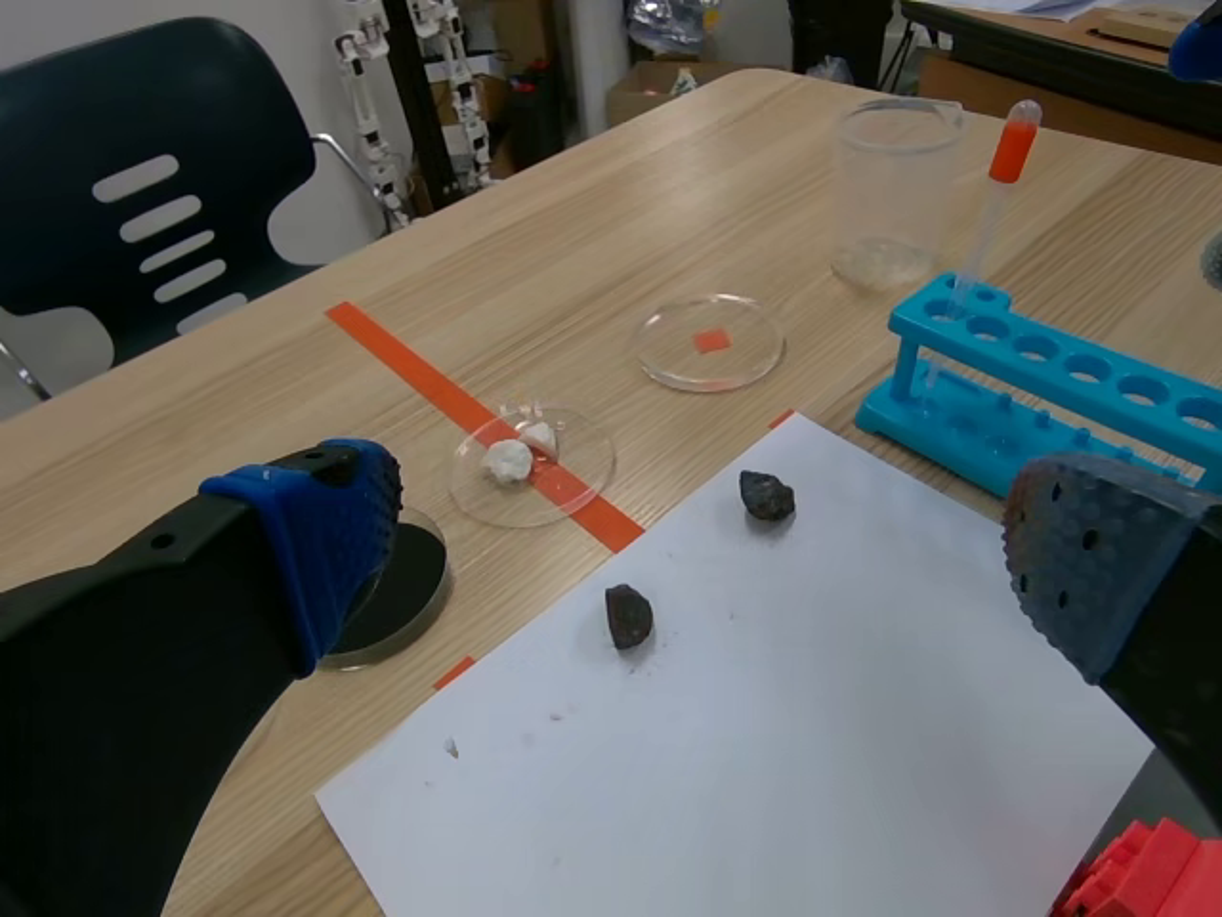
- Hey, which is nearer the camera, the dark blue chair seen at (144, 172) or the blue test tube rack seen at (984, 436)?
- The blue test tube rack is in front.
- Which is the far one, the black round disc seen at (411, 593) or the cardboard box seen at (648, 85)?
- The cardboard box is the farther one.
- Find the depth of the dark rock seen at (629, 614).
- 31.4 cm from the camera.
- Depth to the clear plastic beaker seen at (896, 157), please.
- It's roughly 42.9 cm from the lens.
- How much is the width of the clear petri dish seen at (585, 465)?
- 9.0 cm, roughly.
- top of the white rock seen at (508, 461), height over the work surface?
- It reaches 1.5 cm.
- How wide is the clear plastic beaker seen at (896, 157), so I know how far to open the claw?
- Best guess: 6.6 cm.
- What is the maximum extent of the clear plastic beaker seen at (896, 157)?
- About 11.6 cm.
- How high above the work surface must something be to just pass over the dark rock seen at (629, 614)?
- It reaches 2.1 cm.
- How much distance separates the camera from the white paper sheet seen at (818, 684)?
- Somewhere near 30.2 cm.
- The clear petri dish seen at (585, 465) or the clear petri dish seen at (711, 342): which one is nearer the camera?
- That's the clear petri dish seen at (585, 465).
